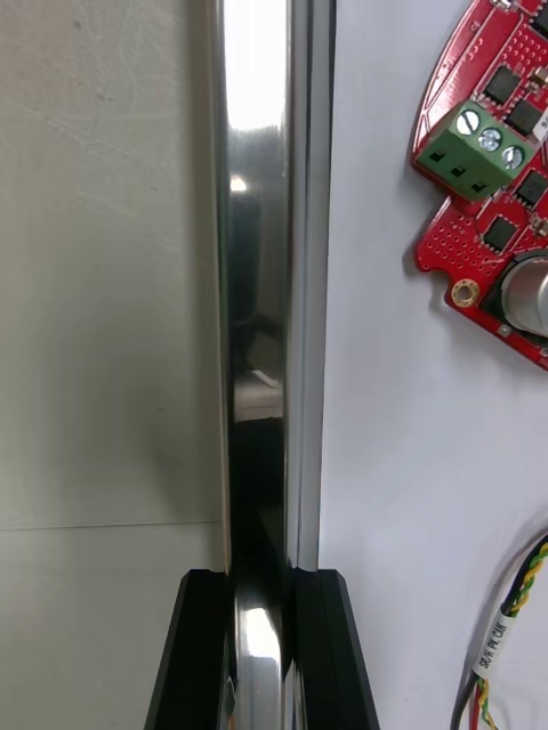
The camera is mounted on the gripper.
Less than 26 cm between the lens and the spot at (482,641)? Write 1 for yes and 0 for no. 1
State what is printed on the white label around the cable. Black lettering
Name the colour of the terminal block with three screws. Green
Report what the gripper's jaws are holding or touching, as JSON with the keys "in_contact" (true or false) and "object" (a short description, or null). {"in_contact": true, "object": "long shiny metal bar"}
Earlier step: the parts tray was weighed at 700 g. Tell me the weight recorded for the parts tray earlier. The parts tray was recorded at 700 g.
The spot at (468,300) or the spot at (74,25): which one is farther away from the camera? That's the spot at (468,300).
